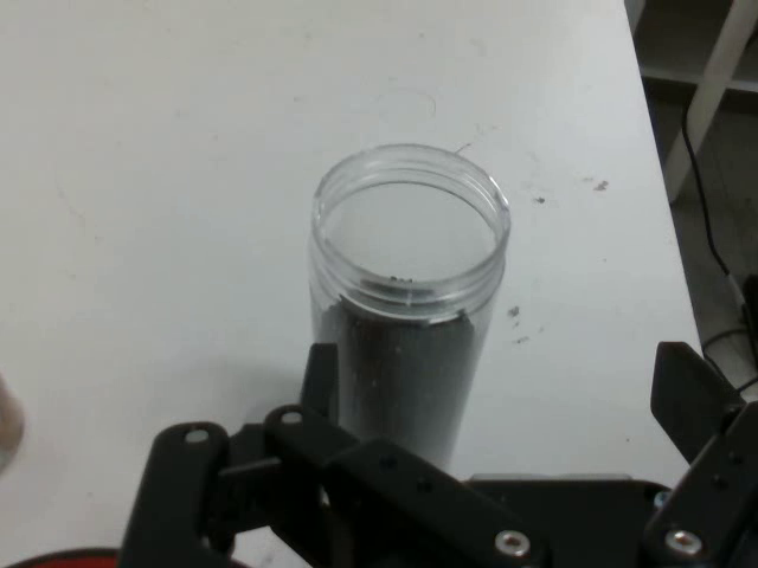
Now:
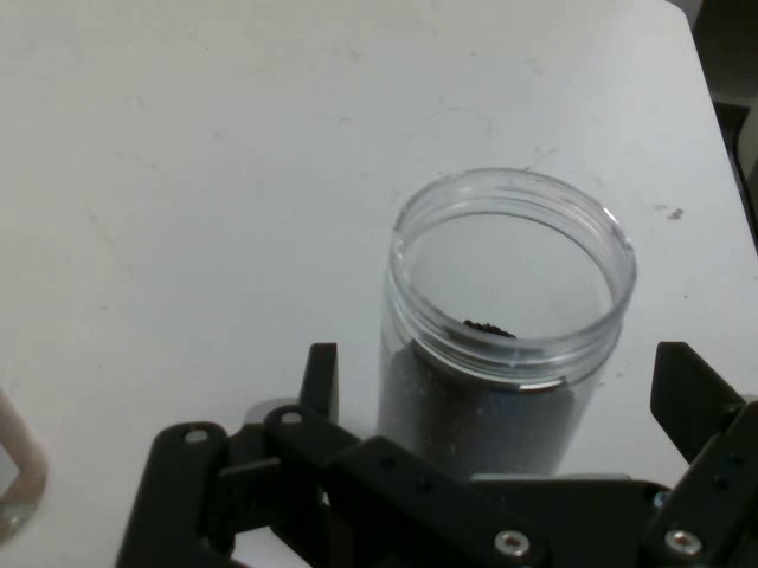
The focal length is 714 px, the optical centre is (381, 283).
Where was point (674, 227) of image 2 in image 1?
[598, 198]
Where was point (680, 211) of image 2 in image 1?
[605, 183]
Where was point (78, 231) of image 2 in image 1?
[47, 204]
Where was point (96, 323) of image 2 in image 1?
[65, 289]
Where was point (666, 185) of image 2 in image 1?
[593, 159]
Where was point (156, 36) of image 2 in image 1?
[118, 18]
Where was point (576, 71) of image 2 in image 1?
[516, 53]
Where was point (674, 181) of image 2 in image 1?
[601, 155]
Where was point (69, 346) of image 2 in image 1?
[41, 309]
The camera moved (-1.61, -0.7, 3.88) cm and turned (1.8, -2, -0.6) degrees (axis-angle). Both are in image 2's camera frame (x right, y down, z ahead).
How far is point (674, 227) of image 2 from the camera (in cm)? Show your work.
Match in image 1: (598, 198)
Lens distortion: small
Corrected for the turn = (598, 198) rotated by (-1.8, 2, 0.6) degrees = (626, 222)
Disparity in x = 626 − 674 = -48 px
Pixels from centre = 626 − 381 = 245 px
Depth = (focal length × move right − pixels from centre × move ahead) / disparity = (714 × (-1.61) − 245 × 3.88) / (-48) = (-1149.54 − 950.6) / (-48) = -2100.14 / (-48) = 43.8 cm
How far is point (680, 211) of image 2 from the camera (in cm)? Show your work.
Match in image 1: (605, 183)
Lens distortion: small
Corrected for the turn = (605, 183) rotated by (-1.8, 2, 0.6) degrees = (633, 207)
Disparity in x = 633 − 680 = -47 px
Pixels from centre = 633 − 381 = 252 px
Depth = (focal length × move right − pixels from centre × move ahead) / disparity = (714 × (-1.61) − 252 × 3.88) / (-47) = (-1149.54 − 977.76) / (-47) = -2127.3 / (-47) = 45.3 cm
